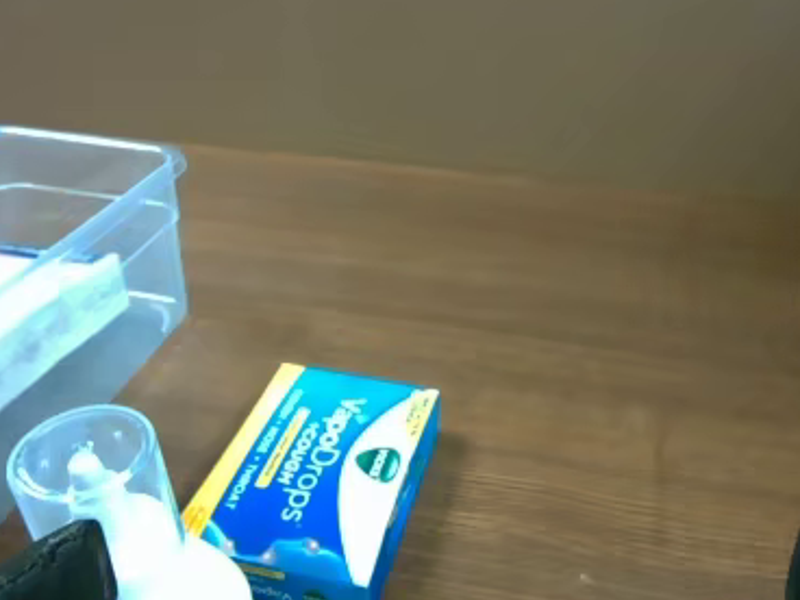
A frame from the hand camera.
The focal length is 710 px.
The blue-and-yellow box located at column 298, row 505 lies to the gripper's left.
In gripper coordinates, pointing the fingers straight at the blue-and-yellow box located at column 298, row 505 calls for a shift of 68 mm left and 117 mm down.
